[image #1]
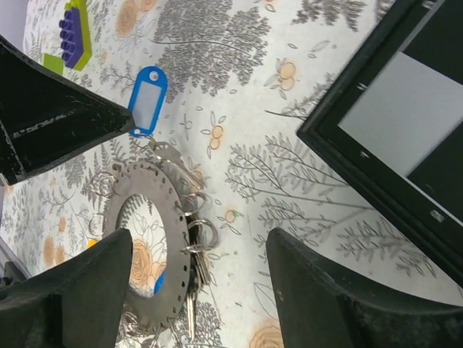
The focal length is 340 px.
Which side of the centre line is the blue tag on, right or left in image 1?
Left.
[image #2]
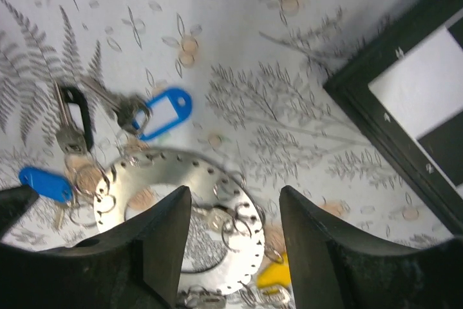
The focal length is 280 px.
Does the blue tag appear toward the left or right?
Left.
